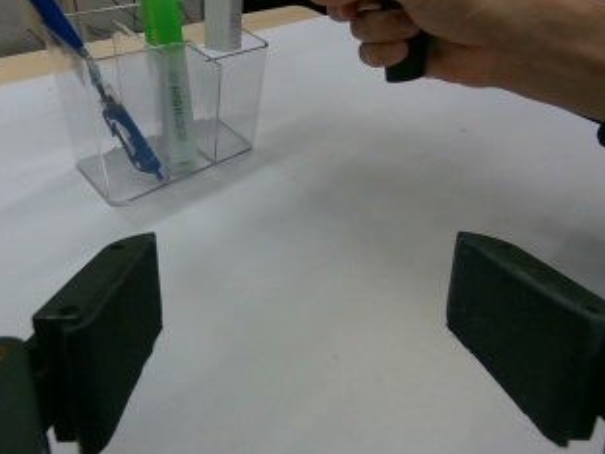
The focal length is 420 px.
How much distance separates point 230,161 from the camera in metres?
0.33

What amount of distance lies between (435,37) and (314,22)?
363mm

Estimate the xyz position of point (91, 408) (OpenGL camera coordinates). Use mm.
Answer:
(-34, -29, -64)

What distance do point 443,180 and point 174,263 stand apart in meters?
0.23

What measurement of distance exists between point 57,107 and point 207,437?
296mm

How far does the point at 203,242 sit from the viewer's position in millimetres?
264

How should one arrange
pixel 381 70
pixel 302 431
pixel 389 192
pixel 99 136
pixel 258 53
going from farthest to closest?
1. pixel 381 70
2. pixel 389 192
3. pixel 258 53
4. pixel 99 136
5. pixel 302 431

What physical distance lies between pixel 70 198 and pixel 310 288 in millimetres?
169

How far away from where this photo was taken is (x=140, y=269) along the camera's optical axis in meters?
0.08

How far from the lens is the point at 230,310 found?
0.763 ft

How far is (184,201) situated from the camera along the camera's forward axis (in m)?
0.29

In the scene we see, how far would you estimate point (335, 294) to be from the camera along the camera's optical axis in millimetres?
254

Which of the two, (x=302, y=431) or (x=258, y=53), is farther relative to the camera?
(x=258, y=53)

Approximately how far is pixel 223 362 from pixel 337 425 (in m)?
0.06

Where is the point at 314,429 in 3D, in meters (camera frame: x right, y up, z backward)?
(0.005, -0.095, -0.196)

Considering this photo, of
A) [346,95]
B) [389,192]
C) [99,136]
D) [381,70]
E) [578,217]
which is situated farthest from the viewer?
[381,70]

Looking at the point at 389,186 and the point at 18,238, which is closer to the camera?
the point at 18,238

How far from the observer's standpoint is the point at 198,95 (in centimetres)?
26.3

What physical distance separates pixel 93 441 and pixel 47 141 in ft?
1.00

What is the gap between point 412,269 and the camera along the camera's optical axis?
0.923 feet

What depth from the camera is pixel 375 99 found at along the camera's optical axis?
0.45 m

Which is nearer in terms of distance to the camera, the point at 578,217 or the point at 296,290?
the point at 296,290

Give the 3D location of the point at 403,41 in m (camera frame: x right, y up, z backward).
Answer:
(0.062, 0.116, -0.266)
